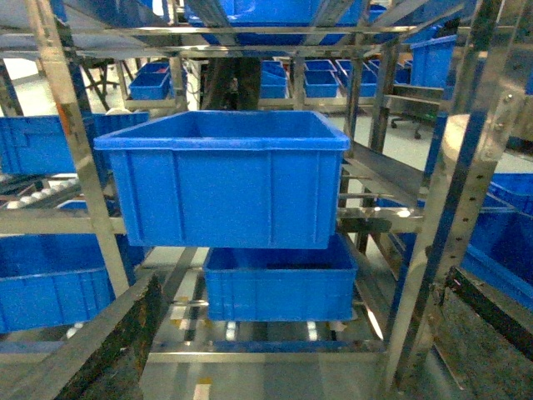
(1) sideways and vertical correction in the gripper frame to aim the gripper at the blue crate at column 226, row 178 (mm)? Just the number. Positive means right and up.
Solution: [-75, -136]
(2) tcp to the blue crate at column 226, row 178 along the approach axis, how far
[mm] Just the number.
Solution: 353
